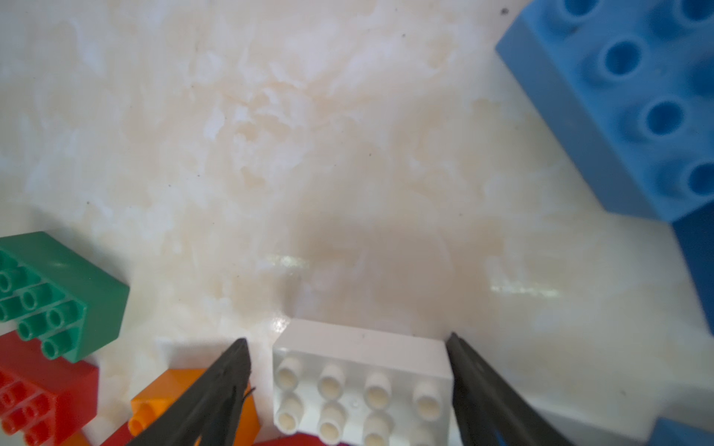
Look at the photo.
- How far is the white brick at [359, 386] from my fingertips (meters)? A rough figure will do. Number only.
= 0.01
